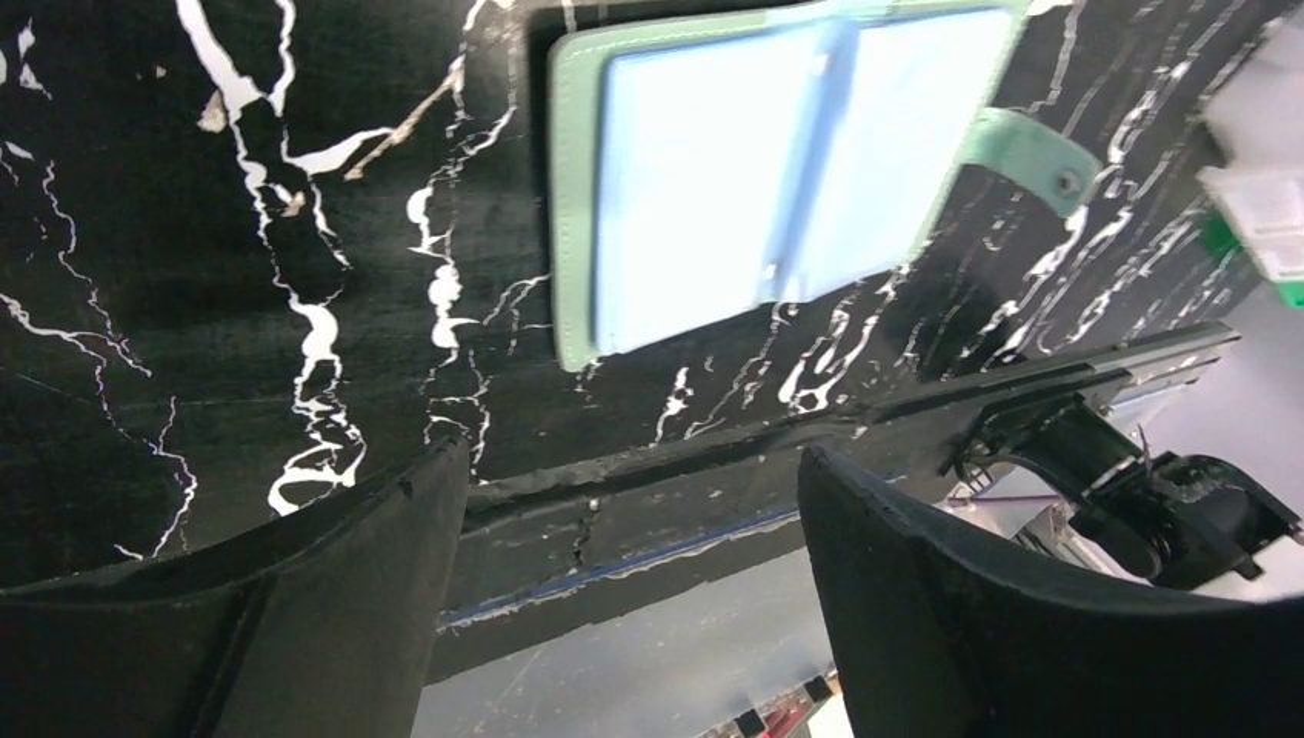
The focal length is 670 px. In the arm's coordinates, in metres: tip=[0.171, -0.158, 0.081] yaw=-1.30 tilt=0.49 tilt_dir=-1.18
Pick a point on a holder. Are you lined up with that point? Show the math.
Holder: at (771, 154)
Where the gripper would land: (519, 281)
Error right in the picture ~ 0.077 m
Error up in the picture ~ 0.024 m
Picture right, in the arm's axes = (cos(yaw), sin(yaw)) = (cos(-1.30), sin(-1.30)) = (0.267, -0.964)
Picture up, in the arm's axes = (-sin(yaw), cos(yaw)) = (0.964, 0.267)
Move = error right * picture right + error up * picture up = 0.077 * (0.267, -0.964) + 0.024 * (0.964, 0.267) = (0.044, -0.068) m
Goal = tip + move = (0.171, -0.158) + (0.044, -0.068) = (0.215, -0.226) m
Distance to move = sqrt(0.044**2 + (-0.068)**2) = 0.081 m
Lined up (within 0.02 m)? 0.081 >= 0.02, so no
